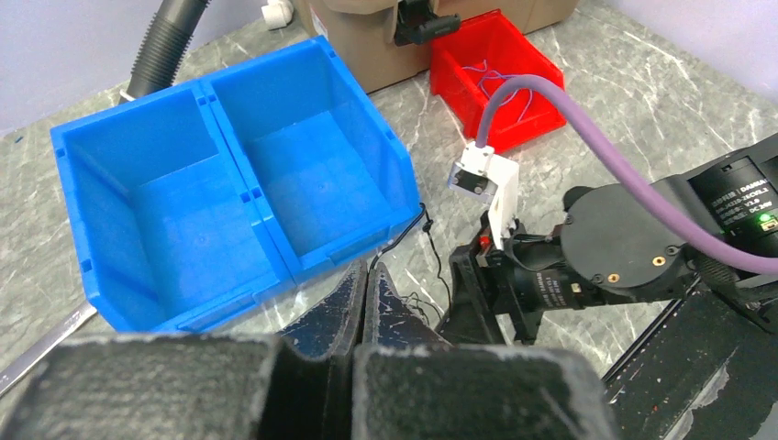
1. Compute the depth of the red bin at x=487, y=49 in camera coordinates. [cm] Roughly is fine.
59
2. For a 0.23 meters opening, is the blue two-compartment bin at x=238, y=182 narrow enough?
No.
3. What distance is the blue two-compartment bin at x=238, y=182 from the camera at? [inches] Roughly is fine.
15
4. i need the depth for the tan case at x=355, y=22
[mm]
449
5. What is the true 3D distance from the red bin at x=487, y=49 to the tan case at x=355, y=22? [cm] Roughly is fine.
23
